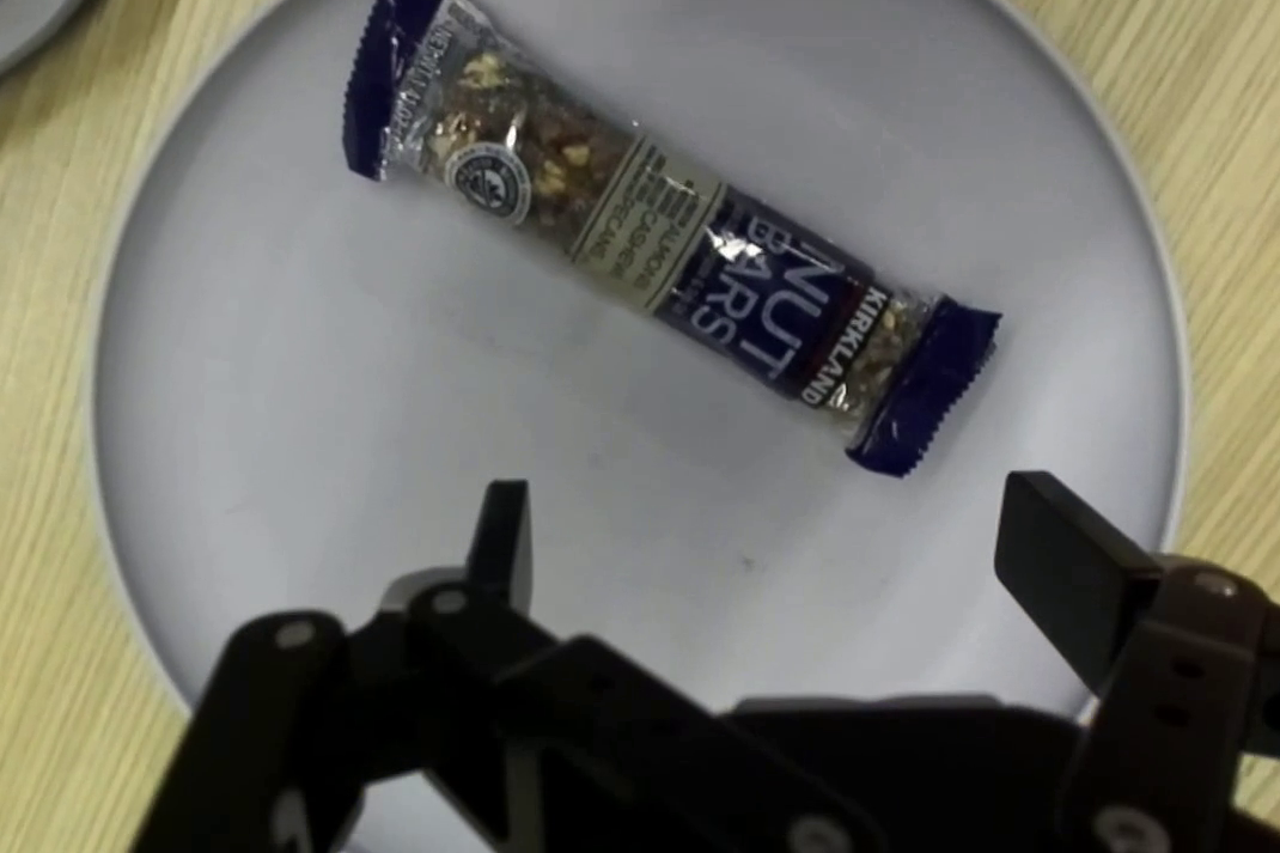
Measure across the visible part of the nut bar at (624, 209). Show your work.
Physical size ~ 16.0 cm
Edges: (358, 54), (955, 401)
Size in pixels = sqrt((955 - 358)**2 + (401 - 54)**2) = 691 px
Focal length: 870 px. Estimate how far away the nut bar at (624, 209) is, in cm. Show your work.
Depth = focal length * physical size / size in pixels = 870 * 16.0 / 691 = 20.1 cm
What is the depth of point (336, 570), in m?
0.232
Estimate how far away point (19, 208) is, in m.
0.221
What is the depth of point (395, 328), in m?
0.220
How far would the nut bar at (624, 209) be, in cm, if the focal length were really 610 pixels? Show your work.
Depth = focal length * physical size / size in pixels = 610 * 16.0 / 691 = 14.1 cm
